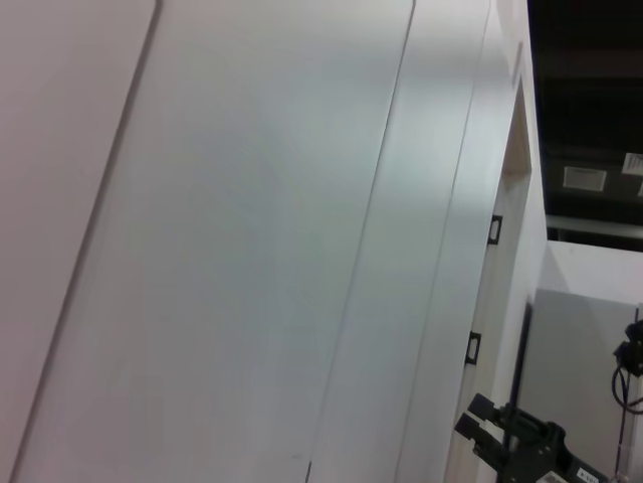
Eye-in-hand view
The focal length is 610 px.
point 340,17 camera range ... 0.44m
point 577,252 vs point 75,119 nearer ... point 75,119
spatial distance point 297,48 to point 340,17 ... 0.06m
